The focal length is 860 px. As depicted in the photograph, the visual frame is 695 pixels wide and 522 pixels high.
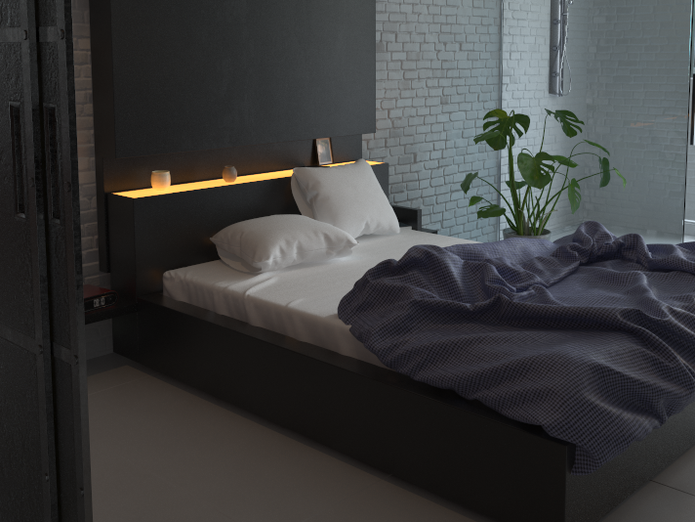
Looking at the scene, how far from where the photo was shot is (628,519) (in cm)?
269

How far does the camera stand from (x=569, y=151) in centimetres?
579

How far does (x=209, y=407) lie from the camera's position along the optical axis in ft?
11.7

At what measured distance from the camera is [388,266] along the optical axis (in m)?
3.17

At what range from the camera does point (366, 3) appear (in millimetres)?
4728

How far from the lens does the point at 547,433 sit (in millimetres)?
2484

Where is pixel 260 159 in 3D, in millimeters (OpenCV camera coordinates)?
(-459, -530, 4520)

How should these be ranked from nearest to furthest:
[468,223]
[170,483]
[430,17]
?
[170,483] < [430,17] < [468,223]

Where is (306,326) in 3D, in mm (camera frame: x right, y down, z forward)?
(-152, 236, 3259)

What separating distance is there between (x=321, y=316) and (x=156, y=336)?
3.06 ft

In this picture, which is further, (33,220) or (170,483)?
(170,483)

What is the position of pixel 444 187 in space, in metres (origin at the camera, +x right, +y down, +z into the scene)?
(0.66, -0.50, 5.80)

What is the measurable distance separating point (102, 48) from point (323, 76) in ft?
4.18

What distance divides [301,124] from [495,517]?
2.50m

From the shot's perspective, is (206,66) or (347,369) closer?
(347,369)

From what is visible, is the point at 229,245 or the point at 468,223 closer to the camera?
the point at 229,245

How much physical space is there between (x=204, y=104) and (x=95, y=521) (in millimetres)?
2021

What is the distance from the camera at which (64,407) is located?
6.98 feet

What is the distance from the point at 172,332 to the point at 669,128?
11.0 ft

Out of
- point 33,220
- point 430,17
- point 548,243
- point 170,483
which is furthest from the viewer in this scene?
point 430,17

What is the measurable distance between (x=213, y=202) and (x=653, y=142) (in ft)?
9.55

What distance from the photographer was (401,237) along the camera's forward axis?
4.54 m

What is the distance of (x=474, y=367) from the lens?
2.68 metres
